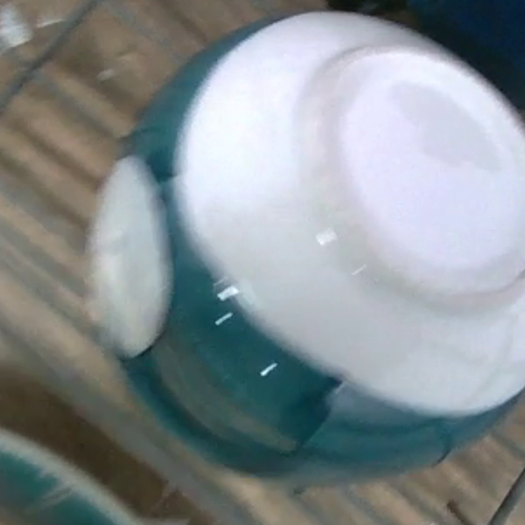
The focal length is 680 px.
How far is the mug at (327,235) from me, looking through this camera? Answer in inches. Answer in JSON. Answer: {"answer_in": 4.8}
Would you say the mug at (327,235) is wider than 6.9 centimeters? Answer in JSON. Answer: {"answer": true}
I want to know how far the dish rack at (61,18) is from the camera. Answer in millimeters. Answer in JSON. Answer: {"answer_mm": 215}
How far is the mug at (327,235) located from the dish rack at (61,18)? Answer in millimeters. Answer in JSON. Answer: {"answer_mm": 135}
